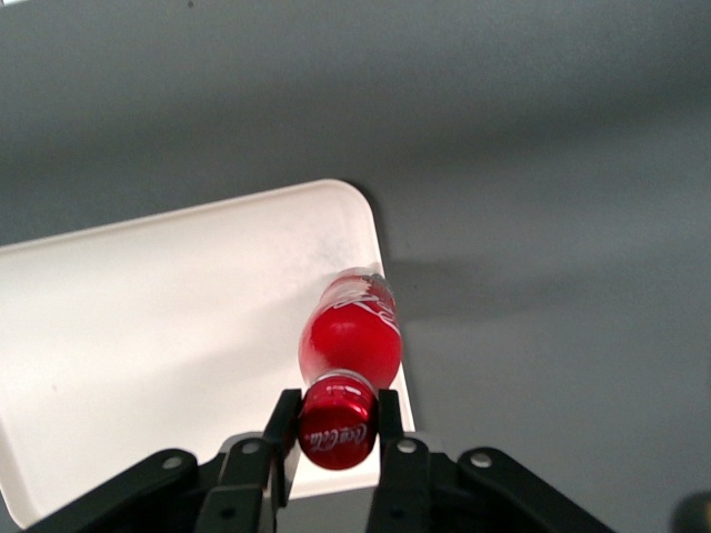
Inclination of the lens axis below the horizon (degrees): 80 degrees
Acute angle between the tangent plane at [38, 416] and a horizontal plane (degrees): 0 degrees
